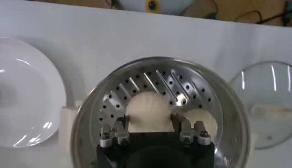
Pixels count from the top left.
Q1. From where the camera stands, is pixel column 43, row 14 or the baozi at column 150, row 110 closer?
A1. the baozi at column 150, row 110

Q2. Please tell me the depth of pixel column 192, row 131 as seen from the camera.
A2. 166 mm

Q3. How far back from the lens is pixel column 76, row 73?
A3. 435 mm

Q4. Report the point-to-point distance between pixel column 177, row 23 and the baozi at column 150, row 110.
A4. 293 mm

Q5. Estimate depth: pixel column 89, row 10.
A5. 402 mm

